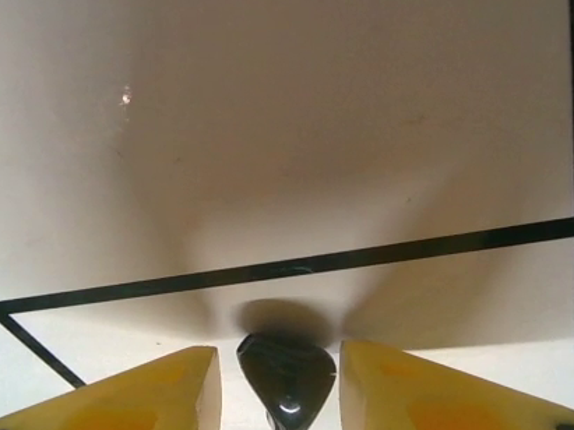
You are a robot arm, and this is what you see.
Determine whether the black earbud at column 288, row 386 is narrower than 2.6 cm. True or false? true
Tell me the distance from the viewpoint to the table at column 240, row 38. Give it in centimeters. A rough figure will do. approximately 6 cm
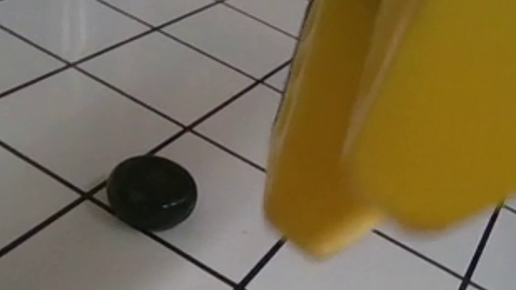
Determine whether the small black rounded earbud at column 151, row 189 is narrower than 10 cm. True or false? true
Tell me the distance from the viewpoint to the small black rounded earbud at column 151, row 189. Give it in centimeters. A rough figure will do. approximately 35 cm
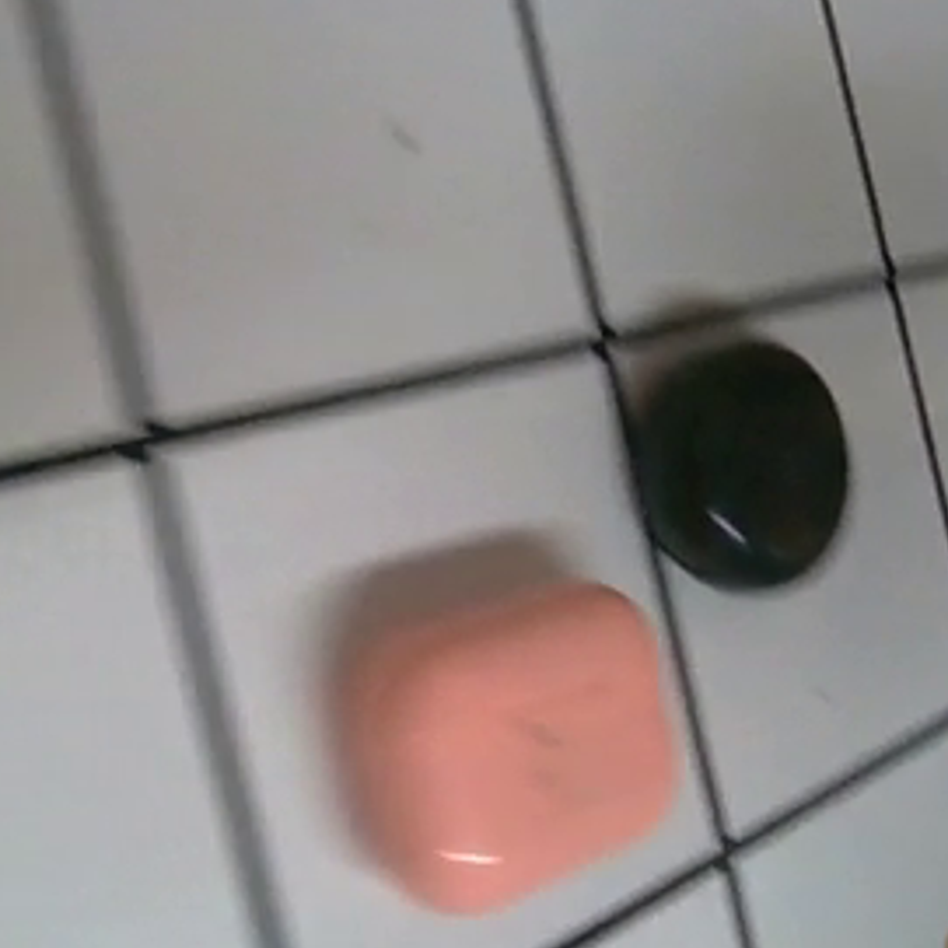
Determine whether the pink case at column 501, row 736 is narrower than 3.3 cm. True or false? false
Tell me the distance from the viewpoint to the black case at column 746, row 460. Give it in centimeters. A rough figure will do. approximately 25 cm
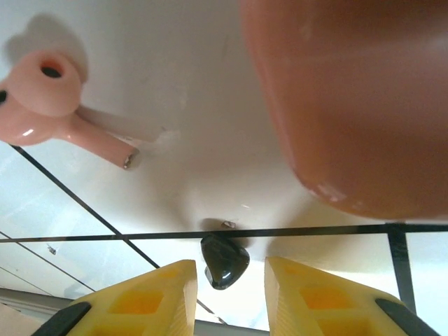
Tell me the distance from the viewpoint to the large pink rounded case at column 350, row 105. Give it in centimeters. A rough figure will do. approximately 5 cm
